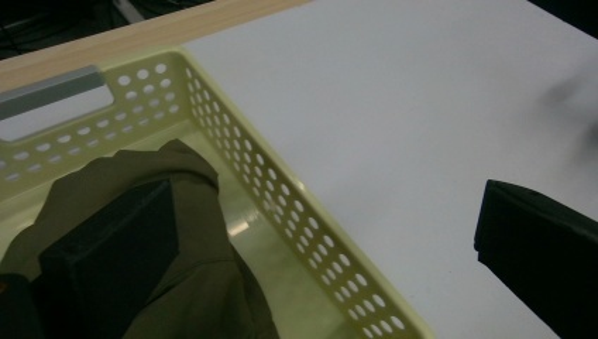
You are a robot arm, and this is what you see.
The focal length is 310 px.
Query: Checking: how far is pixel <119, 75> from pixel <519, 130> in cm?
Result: 44.7
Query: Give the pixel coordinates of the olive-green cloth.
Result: <191, 233>
